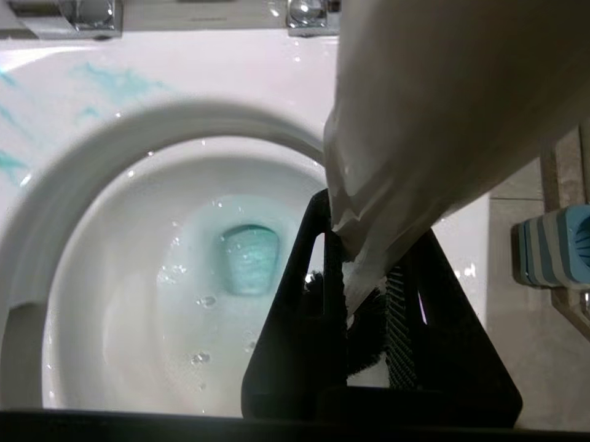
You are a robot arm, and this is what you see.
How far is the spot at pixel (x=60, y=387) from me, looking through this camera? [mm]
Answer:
It's 318 mm away.
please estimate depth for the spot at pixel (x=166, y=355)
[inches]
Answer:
I'd say 15.3 in.
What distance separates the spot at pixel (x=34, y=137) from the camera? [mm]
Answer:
About 275 mm from the camera.
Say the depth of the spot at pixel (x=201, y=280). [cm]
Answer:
Roughly 41.7 cm from the viewpoint.
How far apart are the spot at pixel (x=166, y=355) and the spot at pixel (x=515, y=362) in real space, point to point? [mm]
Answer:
roughly 540 mm
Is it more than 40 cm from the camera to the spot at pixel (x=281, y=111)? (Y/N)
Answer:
N
